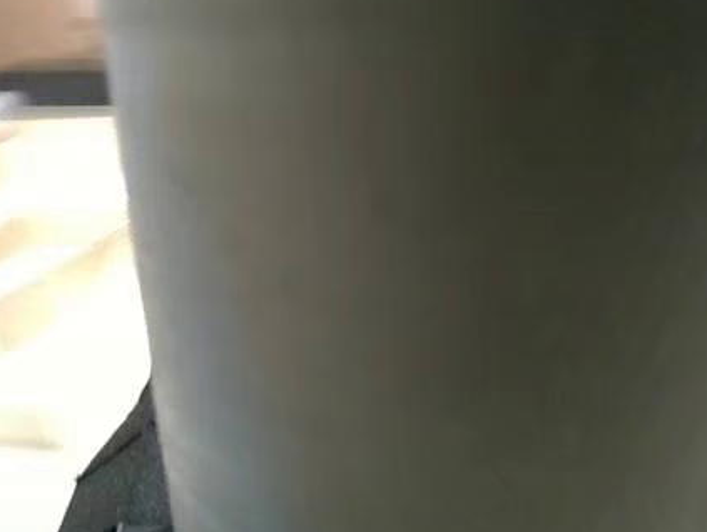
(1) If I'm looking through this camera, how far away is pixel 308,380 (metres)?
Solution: 0.07
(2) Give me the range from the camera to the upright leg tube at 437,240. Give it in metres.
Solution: 0.06
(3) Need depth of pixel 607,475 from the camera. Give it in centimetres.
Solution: 8
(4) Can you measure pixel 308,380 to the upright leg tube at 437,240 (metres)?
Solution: 0.02
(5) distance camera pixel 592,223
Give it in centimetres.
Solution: 6
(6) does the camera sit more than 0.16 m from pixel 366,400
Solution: no
